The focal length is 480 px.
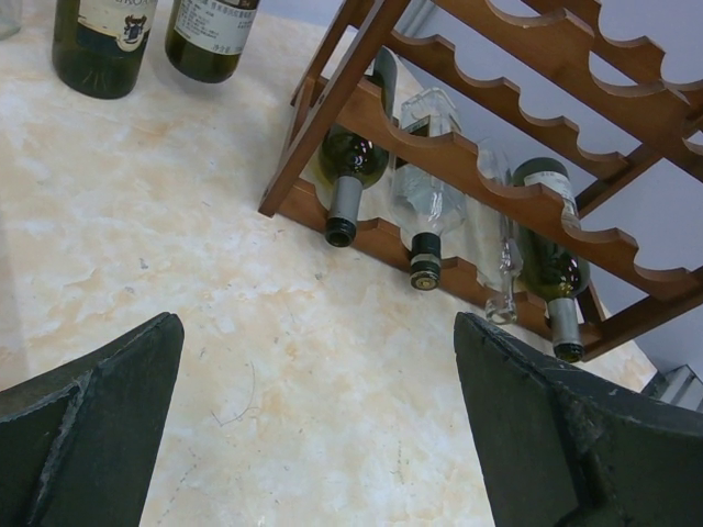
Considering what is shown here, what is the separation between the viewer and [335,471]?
1.090 ft

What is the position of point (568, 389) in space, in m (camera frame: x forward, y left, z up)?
(0.090, -0.040, -0.023)

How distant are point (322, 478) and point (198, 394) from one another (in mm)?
103

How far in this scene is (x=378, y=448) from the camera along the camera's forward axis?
0.363 metres

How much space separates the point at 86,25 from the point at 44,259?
0.649ft

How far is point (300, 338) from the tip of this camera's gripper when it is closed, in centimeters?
23.9

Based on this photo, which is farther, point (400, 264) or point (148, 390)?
point (400, 264)

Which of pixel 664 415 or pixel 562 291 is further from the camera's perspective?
pixel 562 291

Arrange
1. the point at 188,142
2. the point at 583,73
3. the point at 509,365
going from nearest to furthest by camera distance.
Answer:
the point at 509,365
the point at 583,73
the point at 188,142

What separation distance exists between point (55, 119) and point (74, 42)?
6.6 centimetres

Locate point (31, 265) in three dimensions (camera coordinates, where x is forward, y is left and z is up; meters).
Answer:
(0.298, 0.213, -0.001)

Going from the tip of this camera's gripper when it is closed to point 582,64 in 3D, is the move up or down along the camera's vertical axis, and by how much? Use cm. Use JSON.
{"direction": "up", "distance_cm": 15.7}

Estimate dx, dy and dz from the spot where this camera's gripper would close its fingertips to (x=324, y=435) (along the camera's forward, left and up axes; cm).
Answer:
(19.5, 0.9, -10.6)

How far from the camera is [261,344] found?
0.360 meters

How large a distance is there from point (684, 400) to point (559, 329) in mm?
267

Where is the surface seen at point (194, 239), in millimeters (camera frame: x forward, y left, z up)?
(383, 130, 19)

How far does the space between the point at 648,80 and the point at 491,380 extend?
1.856ft

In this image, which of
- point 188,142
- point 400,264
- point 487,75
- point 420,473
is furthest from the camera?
point 487,75

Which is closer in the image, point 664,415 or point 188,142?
point 664,415

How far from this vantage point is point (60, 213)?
33.2 centimetres

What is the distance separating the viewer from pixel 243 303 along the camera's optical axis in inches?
14.69

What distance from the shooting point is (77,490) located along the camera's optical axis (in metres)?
0.081

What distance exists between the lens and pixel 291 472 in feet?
1.033

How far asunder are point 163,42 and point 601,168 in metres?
0.562

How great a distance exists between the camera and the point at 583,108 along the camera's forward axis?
74.2cm

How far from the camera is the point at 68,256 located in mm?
317

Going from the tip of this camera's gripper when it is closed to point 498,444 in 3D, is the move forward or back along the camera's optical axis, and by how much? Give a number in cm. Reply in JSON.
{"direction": "back", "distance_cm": 3.2}
